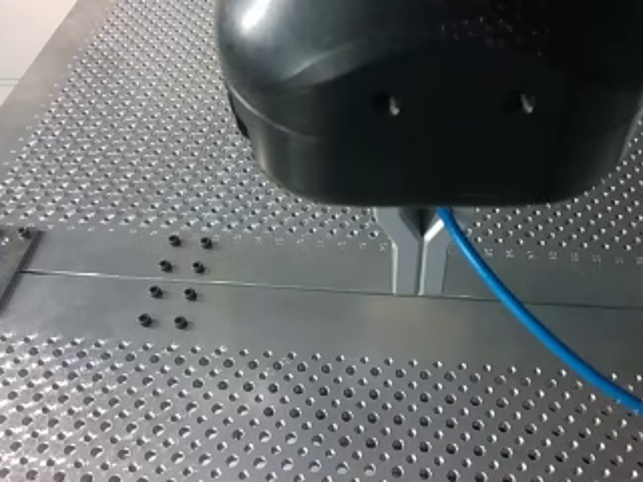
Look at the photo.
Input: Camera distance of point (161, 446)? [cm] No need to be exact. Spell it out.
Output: forty-six centimetres
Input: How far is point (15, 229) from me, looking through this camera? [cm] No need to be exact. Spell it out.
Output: sixty centimetres
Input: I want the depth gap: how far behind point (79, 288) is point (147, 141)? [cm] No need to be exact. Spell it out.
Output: thirteen centimetres
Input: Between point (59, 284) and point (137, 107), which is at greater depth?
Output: point (137, 107)
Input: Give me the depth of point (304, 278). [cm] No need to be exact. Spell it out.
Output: fifty-five centimetres
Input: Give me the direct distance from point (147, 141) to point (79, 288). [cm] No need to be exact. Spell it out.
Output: twenty centimetres
